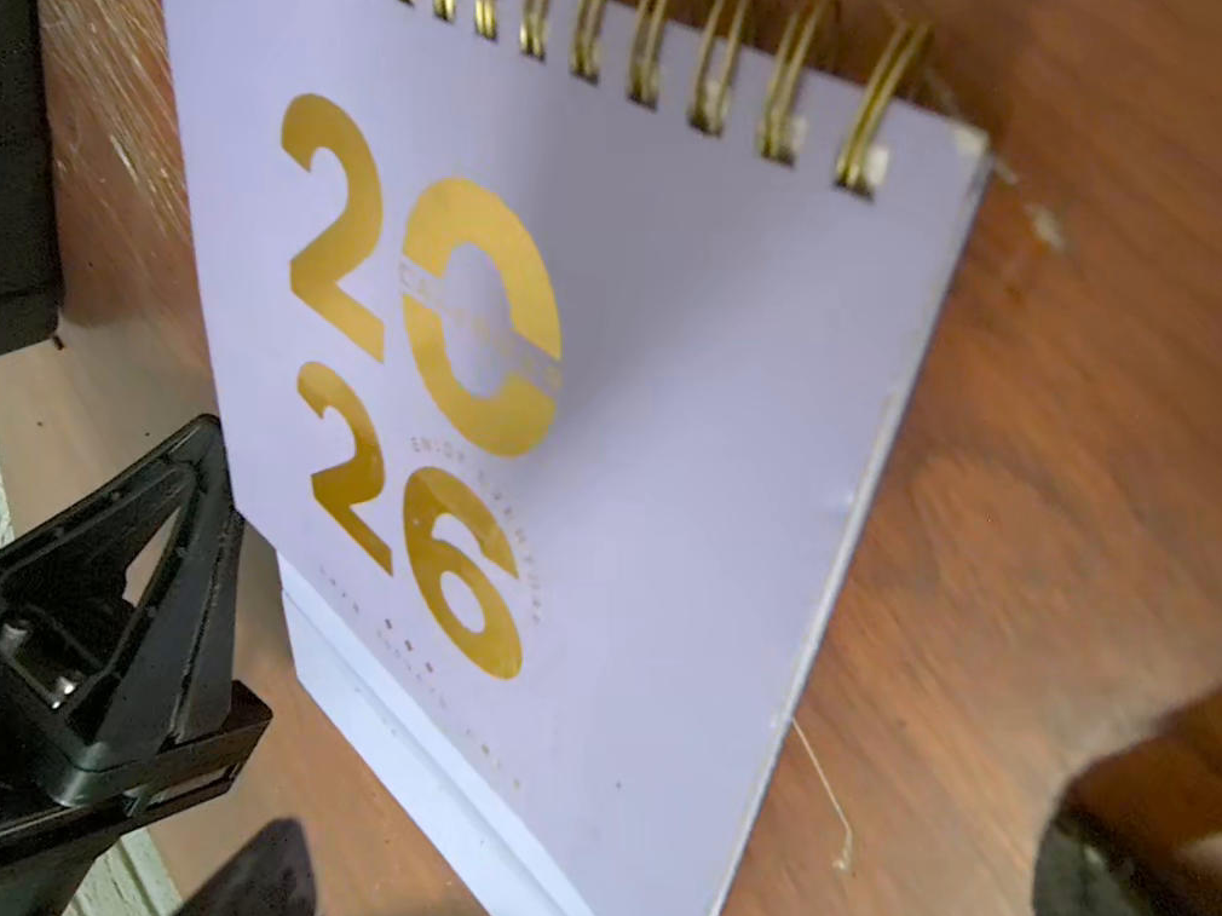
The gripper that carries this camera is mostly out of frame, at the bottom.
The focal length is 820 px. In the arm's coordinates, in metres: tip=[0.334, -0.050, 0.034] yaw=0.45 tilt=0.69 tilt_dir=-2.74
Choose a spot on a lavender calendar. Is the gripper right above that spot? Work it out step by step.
Lavender calendar: pixel (606, 395)
Spot straight below the gripper: (820, 719)
Offset right in the image ≈ -0.036 m
Offset up in the image ≈ 0.038 m
Image right, in the arm's axes = (cos(yaw), sin(yaw)) = (cos(0.45), sin(0.45)) = (0.900, 0.435)
Image up, in the arm's axes = (-sin(yaw), cos(yaw)) = (-0.435, 0.900)
Move = offset right × image right + offset up × image up = -0.036 × (0.900, 0.435) + 0.038 × (-0.435, 0.900) = (-0.049, 0.019) m
New position = tip + move = (0.334, -0.050) + (-0.049, 0.019) = (0.285, -0.031) m
Length of the move = √((-0.049)² + 0.019²) = 0.053 m
Lined up (within 0.02 m)? 0.053 ≥ 0.02, so no
